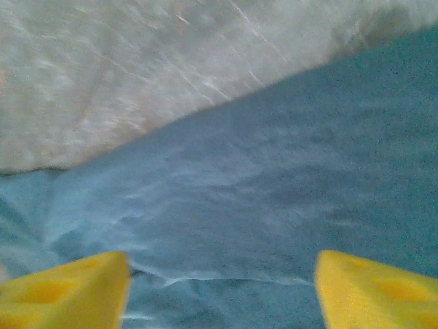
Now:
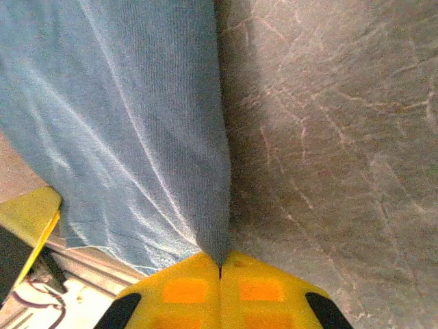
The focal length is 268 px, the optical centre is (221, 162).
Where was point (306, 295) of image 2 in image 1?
on the gripper
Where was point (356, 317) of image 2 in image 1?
out of view
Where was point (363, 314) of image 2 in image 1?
out of view
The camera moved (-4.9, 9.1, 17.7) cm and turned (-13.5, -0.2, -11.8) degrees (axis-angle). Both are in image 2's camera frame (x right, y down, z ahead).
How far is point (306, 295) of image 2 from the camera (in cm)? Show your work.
Same point in image 1: it moves with the camera, so can't triangulate
Depth by eye ≈ 6.3 cm
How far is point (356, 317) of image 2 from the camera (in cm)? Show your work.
Same point in image 1: out of view, so can't triangulate
Depth by eye ≈ 9.8 cm
